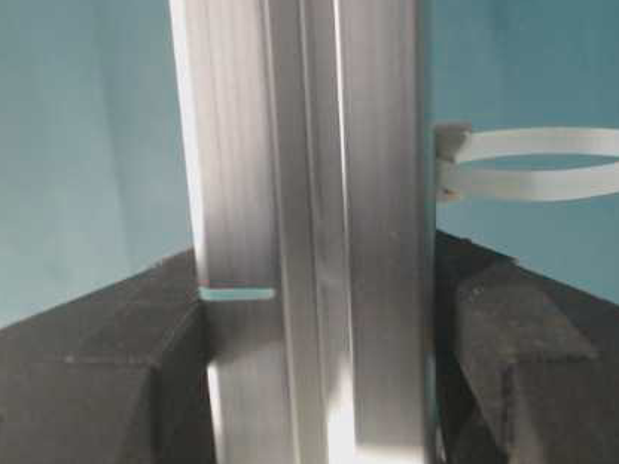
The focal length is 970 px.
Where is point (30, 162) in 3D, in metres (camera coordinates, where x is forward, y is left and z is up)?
(0.507, 0.146, 0.036)

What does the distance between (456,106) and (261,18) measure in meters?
0.367

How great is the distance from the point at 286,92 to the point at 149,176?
40.1 cm

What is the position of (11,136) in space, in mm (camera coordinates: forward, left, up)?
(503, 155, 50)

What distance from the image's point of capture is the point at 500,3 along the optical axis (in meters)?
0.449

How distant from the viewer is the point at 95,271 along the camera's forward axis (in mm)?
526

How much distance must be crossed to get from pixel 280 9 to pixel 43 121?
41.5 cm

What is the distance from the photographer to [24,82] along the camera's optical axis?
49.3 cm

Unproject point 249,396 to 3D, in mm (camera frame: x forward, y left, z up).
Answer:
(119, 7, -20)

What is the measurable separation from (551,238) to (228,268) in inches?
15.08

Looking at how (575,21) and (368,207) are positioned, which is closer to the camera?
(368,207)

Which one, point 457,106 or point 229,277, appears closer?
point 229,277

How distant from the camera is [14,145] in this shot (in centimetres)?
50.4

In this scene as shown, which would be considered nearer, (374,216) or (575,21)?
(374,216)

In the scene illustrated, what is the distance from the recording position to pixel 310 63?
4.29 inches

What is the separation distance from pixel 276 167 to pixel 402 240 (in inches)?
0.67

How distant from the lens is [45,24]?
0.482m

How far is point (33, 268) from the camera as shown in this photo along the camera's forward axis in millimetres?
528

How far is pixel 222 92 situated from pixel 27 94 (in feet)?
1.353

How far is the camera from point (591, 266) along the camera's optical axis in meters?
0.477

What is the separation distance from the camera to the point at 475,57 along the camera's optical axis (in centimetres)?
45.7
